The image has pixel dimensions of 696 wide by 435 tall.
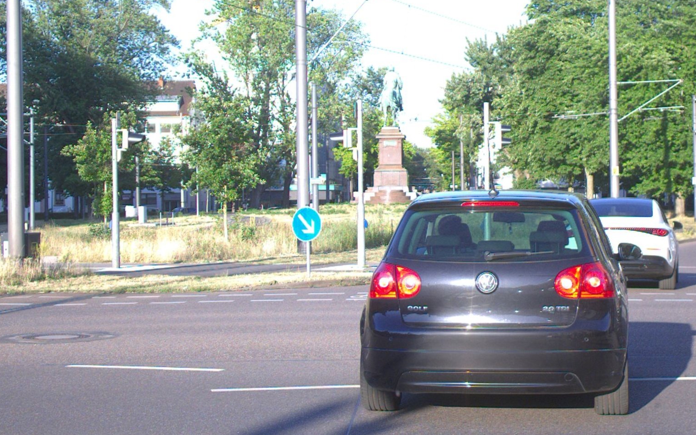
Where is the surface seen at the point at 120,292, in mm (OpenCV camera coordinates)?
(-3602, 1187, 24953)

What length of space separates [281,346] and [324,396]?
3.70 m

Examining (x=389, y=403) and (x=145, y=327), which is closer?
(x=389, y=403)

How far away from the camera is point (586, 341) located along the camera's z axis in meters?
9.16

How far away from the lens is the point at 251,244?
136ft

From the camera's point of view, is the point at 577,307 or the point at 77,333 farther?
the point at 77,333

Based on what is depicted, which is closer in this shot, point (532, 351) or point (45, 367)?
point (532, 351)

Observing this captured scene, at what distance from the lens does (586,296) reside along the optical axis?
9613 mm

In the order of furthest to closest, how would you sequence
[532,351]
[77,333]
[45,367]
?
1. [77,333]
2. [45,367]
3. [532,351]

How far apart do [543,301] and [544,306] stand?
33mm

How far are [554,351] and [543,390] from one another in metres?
0.25

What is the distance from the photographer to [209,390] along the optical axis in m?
11.7

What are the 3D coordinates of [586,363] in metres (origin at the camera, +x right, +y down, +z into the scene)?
(1.39, 0.84, 9.13)

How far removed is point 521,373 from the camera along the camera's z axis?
917cm

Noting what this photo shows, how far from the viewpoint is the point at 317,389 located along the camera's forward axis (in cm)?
1169

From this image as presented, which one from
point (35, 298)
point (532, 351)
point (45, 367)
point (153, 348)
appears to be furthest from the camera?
point (35, 298)

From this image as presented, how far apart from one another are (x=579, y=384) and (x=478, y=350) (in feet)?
2.06

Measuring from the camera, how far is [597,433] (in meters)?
9.49

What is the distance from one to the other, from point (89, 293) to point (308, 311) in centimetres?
613

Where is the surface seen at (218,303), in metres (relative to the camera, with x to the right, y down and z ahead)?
(-1.79, 1.18, 21.79)

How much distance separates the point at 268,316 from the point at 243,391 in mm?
6921

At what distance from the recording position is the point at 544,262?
9.32 m

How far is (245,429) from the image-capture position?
32.1ft
